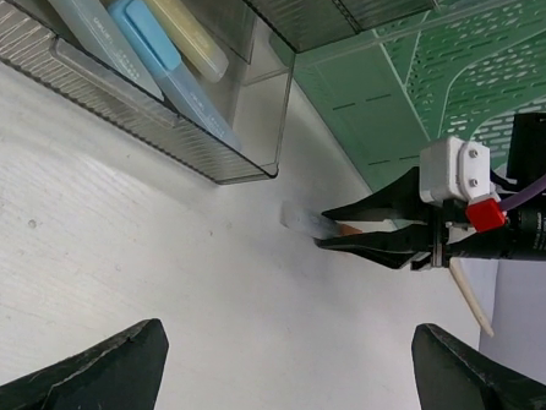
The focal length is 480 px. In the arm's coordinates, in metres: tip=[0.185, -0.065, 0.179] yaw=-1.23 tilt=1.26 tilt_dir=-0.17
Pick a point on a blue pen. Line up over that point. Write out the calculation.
Blue pen: pixel (148, 34)
Going straight down, the gripper lands at: (21, 325)
Offset right in the picture ~ 0.045 m
Offset up in the picture ~ 0.166 m
Picture right, in the arm's axes = (cos(yaw), sin(yaw)) = (cos(-1.23), sin(-1.23)) = (0.334, -0.942)
Picture up, in the arm's axes = (-sin(yaw), cos(yaw)) = (0.942, 0.334)
Move = offset right * picture right + offset up * picture up = 0.045 * (0.334, -0.942) + 0.166 * (0.942, 0.334) = (0.171, 0.013) m
New position = tip + move = (0.185, -0.065) + (0.171, 0.013) = (0.356, -0.052) m
Distance to move = sqrt(0.171**2 + 0.013**2) = 0.171 m
Lined up already (within 0.02 m)? 0.171 >= 0.02, so no
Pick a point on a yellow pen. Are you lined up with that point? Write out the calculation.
Yellow pen: pixel (173, 21)
Going straight down, the gripper lands at: (21, 325)
Offset right in the picture ~ 0.064 m
Offset up in the picture ~ 0.186 m
Picture right, in the arm's axes = (cos(yaw), sin(yaw)) = (cos(-1.23), sin(-1.23)) = (0.334, -0.942)
Picture up, in the arm's axes = (-sin(yaw), cos(yaw)) = (0.942, 0.334)
Move = offset right * picture right + offset up * picture up = 0.064 * (0.334, -0.942) + 0.186 * (0.942, 0.334) = (0.197, 0.002) m
New position = tip + move = (0.185, -0.065) + (0.197, 0.002) = (0.382, -0.063) m
Distance to move = sqrt(0.197**2 + 0.002**2) = 0.197 m
Lined up (within 0.02 m)? 0.197 >= 0.02, so no
